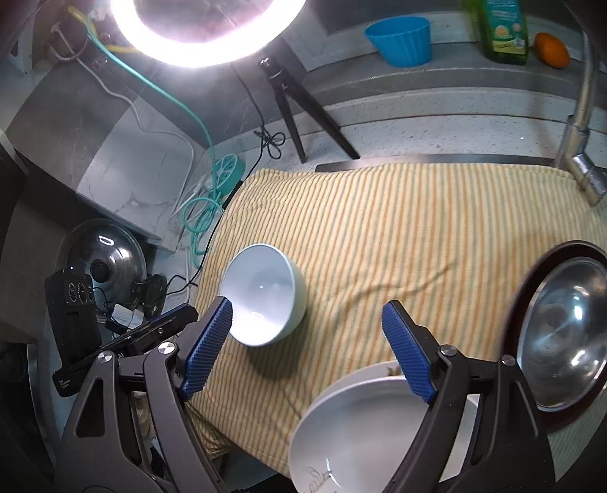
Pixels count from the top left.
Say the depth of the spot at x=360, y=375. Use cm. Estimated at 17.6 cm.
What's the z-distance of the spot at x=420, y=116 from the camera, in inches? Roughly 12.8 in.
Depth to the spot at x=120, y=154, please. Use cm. Close to 41.1 cm.
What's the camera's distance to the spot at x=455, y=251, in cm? 19.6 cm, roughly.
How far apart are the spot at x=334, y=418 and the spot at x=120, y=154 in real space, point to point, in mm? Around 650 mm.
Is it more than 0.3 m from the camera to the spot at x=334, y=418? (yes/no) No.
